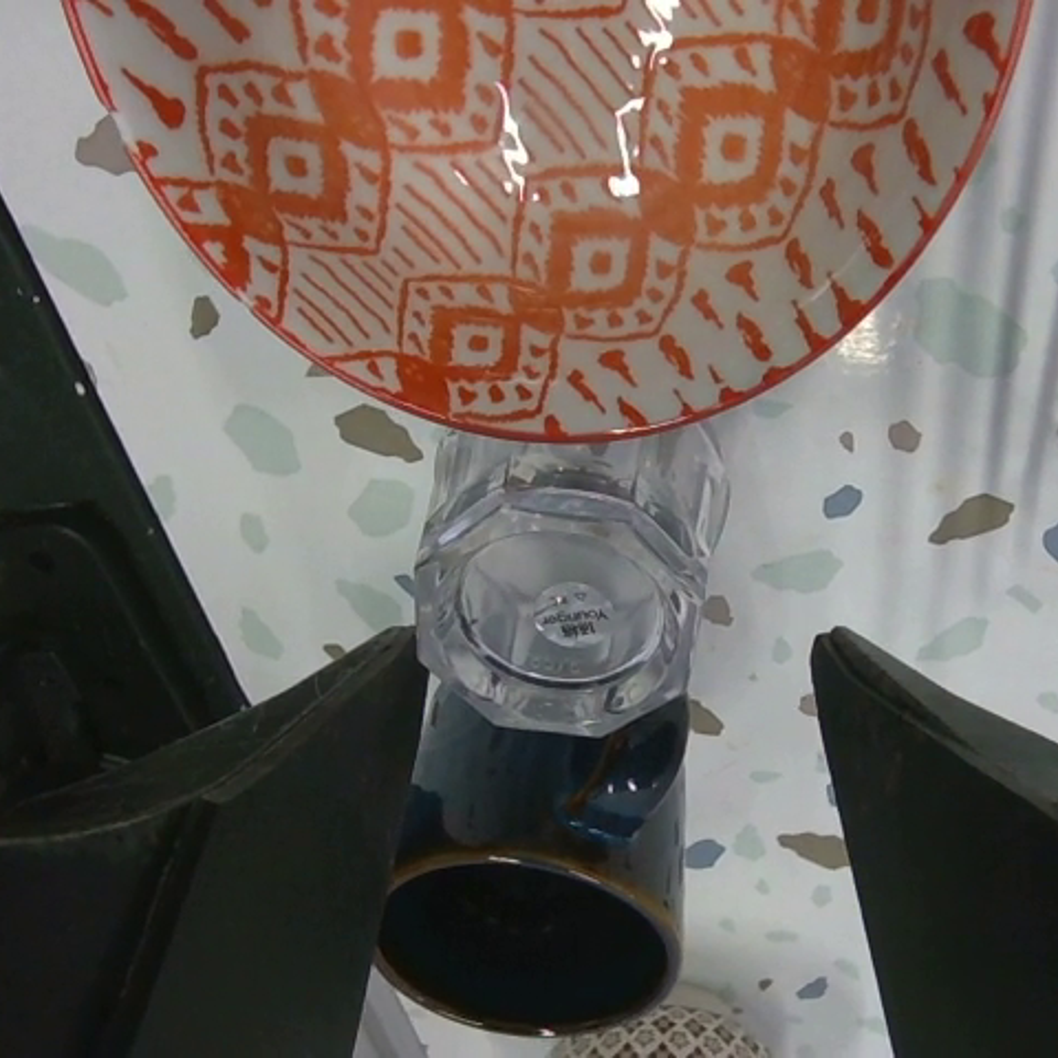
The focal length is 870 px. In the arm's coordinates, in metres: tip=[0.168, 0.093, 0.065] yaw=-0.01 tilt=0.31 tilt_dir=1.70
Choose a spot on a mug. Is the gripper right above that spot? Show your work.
Mug: pixel (534, 902)
Where the gripper would land: (615, 646)
Error right in the image ≈ -0.018 m
Error up in the image ≈ -0.076 m
Image right, in the arm's axes = (cos(yaw), sin(yaw)) = (cos(-0.01), sin(-0.01)) = (1.000, -0.010)
Image up, in the arm's axes = (-sin(yaw), cos(yaw)) = (0.010, 1.000)
Move = error right × image right + error up × image up = -0.018 × (1.000, -0.010) + (-0.076) × (0.010, 1.000) = (-0.019, -0.076) m
New position = tip + move = (0.168, 0.093) + (-0.019, -0.076) = (0.149, 0.017) m
Length of the move = √((-0.019)² + (-0.076)²) = 0.078 m
Lined up (within 0.02 m)? 0.078 ≥ 0.02, so no
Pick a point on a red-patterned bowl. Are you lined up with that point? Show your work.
Red-patterned bowl: pixel (534, 219)
Where the gripper would land: (615, 646)
Error right in the image ≈ -0.017 m
Error up in the image ≈ 0.061 m
Image right, in the arm's axes = (cos(yaw), sin(yaw)) = (cos(-0.01), sin(-0.01)) = (1.000, -0.010)
Image up, in the arm's axes = (-sin(yaw), cos(yaw)) = (0.010, 1.000)
Move = error right × image right + error up × image up = -0.017 × (1.000, -0.010) + 0.061 × (0.010, 1.000) = (-0.016, 0.061) m
New position = tip + move = (0.168, 0.093) + (-0.016, 0.061) = (0.152, 0.154) m
Length of the move = √((-0.016)² + 0.061²) = 0.063 m
Lined up (within 0.02 m)? 0.063 ≥ 0.02, so no
